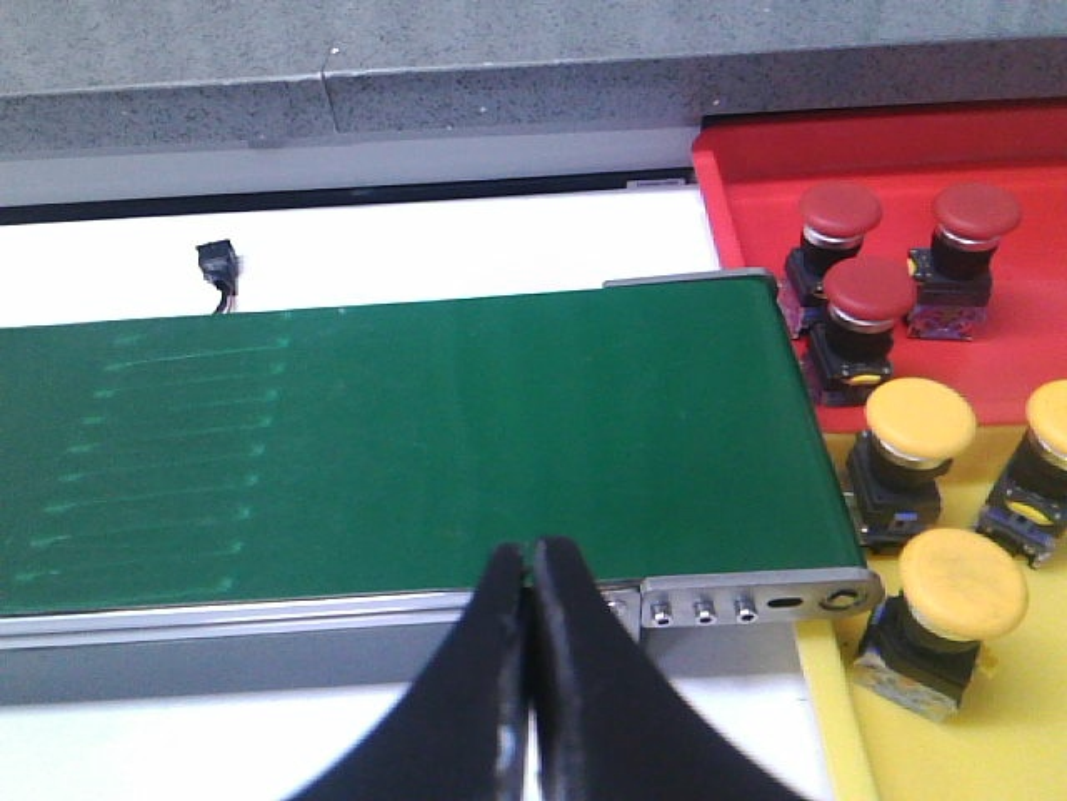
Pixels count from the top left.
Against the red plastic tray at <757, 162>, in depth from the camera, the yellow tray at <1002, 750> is closer.
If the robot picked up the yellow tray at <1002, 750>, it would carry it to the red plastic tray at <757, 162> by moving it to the left in the frame.
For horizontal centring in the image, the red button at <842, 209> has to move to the left.
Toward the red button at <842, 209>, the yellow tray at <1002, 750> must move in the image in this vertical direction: up.
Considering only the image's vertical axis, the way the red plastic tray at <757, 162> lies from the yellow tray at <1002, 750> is up.
